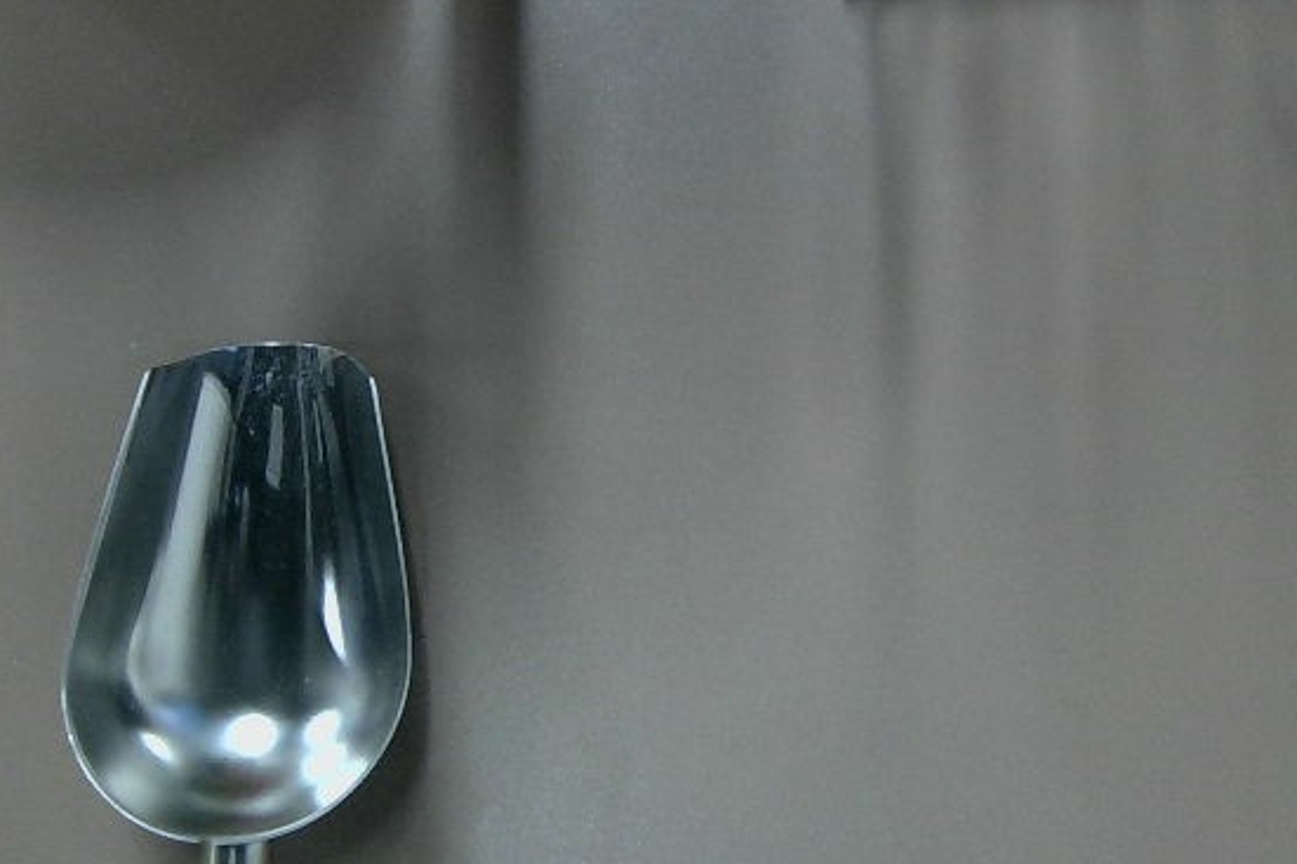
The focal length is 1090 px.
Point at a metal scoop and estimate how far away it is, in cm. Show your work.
Pixel: (238, 599)
Opposite edges: (74, 631), (405, 700)
Apparent size = sqrt((405 - 74)^2 + (700 - 631)^2) = 338 px
Physical size: about 9.5 cm
Depth = focal length * physical size / apparent size = 1090 * 9.5 / 338 = 30.6 cm
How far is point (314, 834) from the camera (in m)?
0.348
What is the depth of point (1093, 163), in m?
0.367
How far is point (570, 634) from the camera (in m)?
0.354
